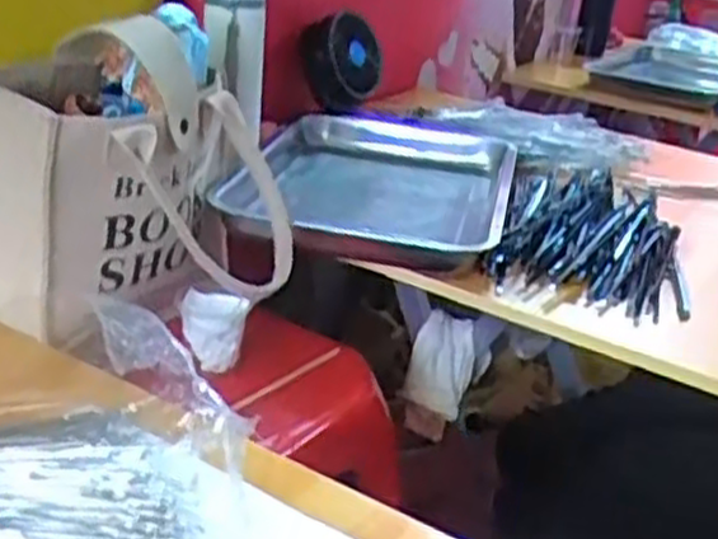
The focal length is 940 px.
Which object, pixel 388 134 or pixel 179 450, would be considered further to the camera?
pixel 388 134

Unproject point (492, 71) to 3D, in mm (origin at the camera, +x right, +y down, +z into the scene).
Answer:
(205, -304, 1443)

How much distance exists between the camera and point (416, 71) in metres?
1.324

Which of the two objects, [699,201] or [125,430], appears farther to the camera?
[699,201]

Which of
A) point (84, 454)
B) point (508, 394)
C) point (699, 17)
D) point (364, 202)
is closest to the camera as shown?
point (84, 454)

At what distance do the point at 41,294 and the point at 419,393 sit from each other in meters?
0.401

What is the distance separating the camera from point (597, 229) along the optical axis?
0.867 metres

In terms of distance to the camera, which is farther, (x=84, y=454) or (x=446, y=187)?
(x=446, y=187)

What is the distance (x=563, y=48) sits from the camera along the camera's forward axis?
1545 mm

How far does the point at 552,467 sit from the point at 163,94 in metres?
0.526

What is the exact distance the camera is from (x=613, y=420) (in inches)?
37.06

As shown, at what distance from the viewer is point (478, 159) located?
3.377ft

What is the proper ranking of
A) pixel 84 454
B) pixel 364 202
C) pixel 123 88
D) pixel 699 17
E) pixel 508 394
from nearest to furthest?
pixel 84 454 < pixel 123 88 < pixel 364 202 < pixel 508 394 < pixel 699 17

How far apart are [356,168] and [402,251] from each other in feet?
0.813

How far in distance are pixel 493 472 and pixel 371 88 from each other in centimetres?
45.2

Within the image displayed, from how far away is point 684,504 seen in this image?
2.920 feet

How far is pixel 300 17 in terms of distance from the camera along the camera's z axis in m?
1.278

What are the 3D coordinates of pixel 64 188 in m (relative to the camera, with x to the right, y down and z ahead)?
(-0.224, -0.061, 0.715)

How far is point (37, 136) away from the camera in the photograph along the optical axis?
2.277ft

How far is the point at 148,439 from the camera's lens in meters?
0.630

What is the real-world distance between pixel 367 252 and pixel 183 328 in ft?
0.568

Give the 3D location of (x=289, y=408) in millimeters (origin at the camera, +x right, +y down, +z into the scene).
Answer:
(-60, 120, 807)

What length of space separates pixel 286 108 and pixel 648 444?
52.7 cm
